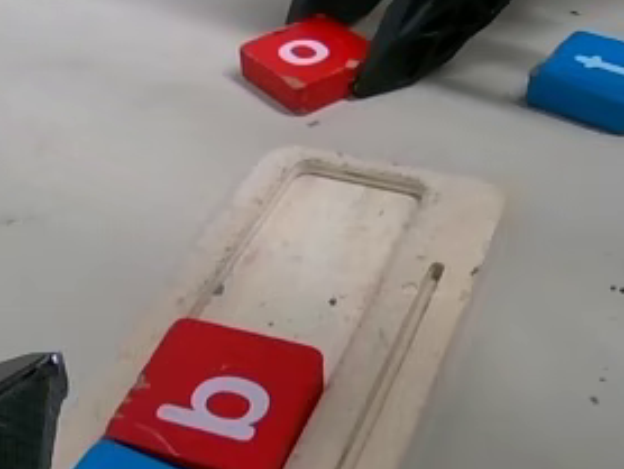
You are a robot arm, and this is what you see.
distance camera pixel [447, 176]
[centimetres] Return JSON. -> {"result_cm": 22.1}
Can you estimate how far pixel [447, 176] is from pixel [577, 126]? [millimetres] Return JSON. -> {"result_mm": 45}
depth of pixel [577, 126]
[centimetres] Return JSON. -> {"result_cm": 24.1}
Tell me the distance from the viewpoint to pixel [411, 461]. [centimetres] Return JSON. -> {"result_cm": 15.6}
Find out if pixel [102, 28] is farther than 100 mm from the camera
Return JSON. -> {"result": true}
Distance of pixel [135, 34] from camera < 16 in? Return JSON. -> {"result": true}
